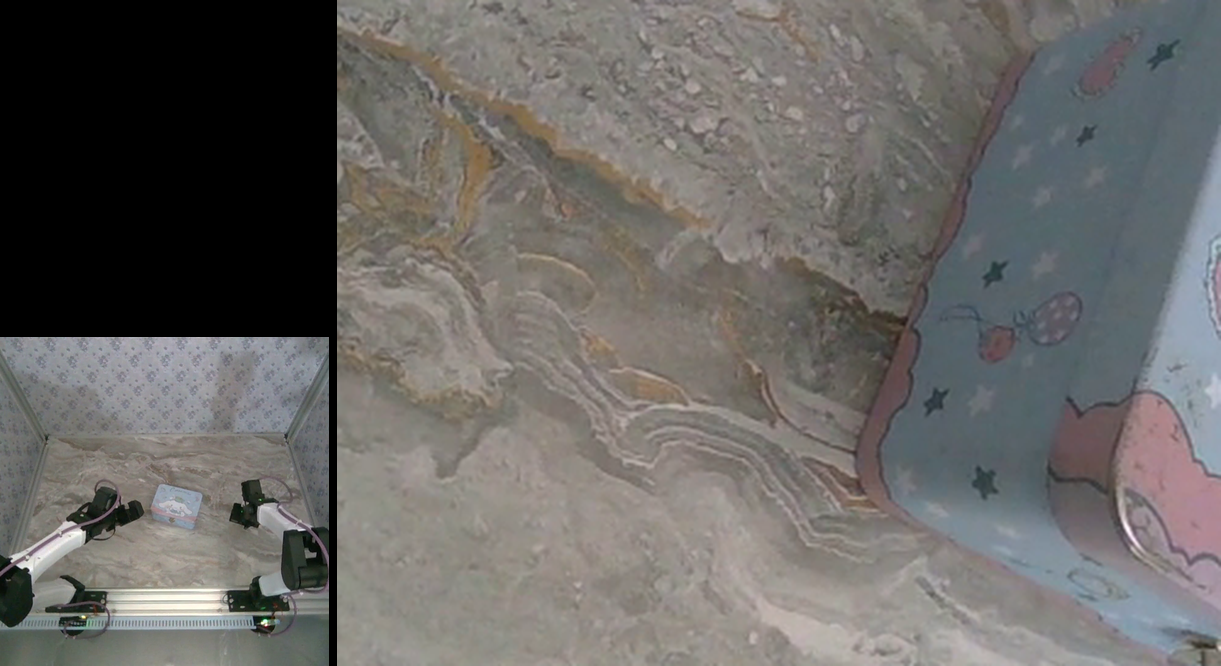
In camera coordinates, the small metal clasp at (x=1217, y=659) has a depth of 20.8 centimeters.
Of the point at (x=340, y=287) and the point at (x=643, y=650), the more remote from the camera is the point at (x=643, y=650).
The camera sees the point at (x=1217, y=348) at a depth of 16.5 centimeters.
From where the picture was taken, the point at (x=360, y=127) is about 16.4 centimeters away.
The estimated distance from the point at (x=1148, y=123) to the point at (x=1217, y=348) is 4.7 centimeters.
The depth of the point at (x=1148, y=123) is 18.6 centimeters.
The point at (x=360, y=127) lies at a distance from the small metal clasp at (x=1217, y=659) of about 20.4 centimeters.
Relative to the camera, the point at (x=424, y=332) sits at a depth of 16.7 centimeters.
